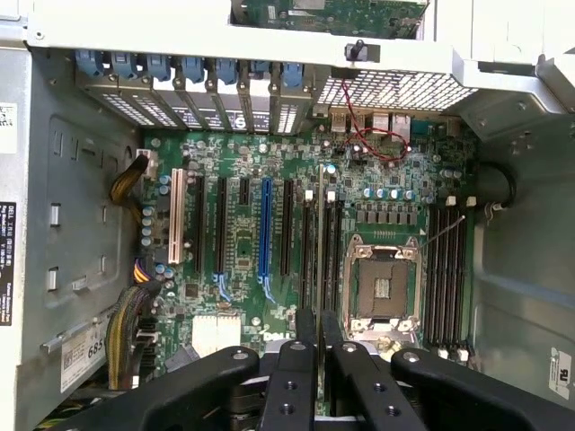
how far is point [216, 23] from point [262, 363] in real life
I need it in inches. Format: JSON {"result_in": 13.6}
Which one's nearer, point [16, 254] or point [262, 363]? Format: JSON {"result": "point [262, 363]"}
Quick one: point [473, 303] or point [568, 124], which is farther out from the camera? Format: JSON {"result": "point [473, 303]"}
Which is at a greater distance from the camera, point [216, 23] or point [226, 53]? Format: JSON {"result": "point [216, 23]"}
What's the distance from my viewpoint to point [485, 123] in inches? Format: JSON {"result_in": 11.0}
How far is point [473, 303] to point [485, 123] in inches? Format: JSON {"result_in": 7.1}
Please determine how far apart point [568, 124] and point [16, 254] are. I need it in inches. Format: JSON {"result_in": 13.9}
